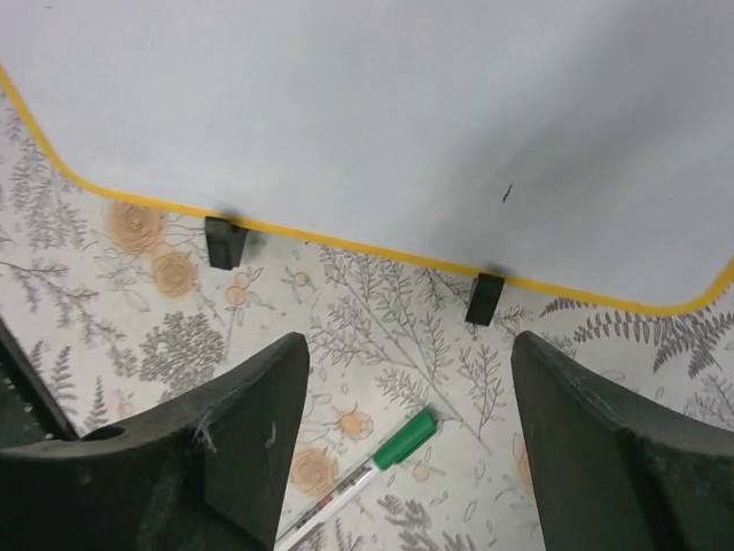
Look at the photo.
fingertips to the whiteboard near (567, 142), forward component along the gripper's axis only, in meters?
about 0.077 m

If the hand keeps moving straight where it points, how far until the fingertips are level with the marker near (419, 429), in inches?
about 1.3 in

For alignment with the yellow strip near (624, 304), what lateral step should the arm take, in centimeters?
right 10.5 cm

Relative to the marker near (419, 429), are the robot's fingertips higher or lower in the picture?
higher

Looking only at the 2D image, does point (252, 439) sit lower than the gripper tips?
yes

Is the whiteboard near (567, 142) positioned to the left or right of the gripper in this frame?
right

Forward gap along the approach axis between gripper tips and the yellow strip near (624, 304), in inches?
about 2.6 in

